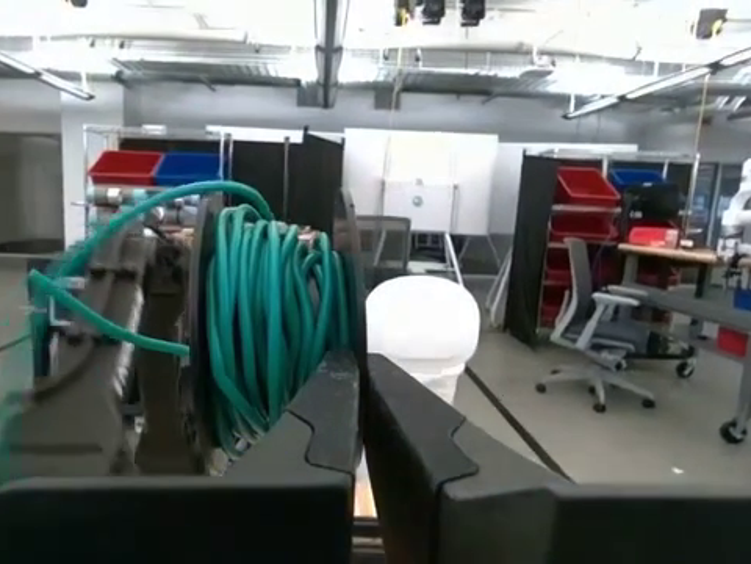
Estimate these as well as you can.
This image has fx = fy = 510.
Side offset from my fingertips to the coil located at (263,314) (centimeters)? left 2.1
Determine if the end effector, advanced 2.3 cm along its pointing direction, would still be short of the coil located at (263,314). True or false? False
